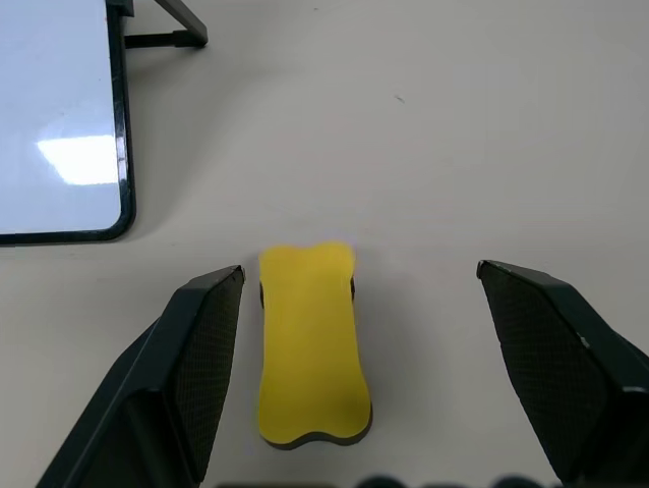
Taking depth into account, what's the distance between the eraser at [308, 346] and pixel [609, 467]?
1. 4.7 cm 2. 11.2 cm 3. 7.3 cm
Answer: 3
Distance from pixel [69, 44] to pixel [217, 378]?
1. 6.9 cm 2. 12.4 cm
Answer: 2
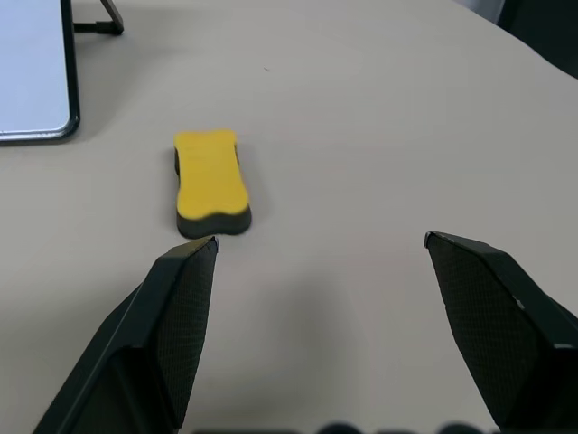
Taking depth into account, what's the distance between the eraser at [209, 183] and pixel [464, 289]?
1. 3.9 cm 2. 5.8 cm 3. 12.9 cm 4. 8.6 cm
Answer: 3
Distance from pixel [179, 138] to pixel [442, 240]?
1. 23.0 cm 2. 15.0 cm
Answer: 2
